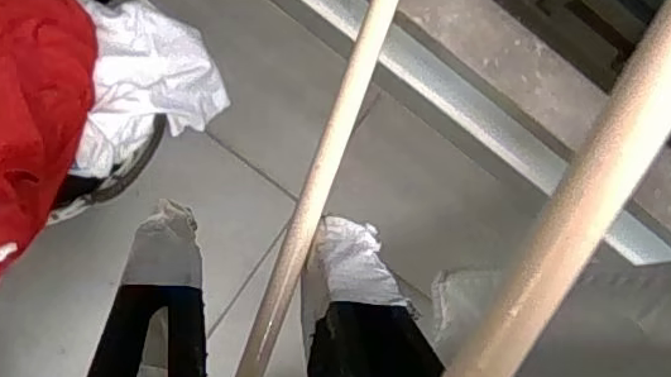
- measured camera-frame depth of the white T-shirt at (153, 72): 1.00 meters
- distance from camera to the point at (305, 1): 1.38 meters
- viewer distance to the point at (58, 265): 1.30 meters
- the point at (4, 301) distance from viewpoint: 1.27 meters
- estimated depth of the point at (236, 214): 1.41 meters
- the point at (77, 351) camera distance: 1.30 meters
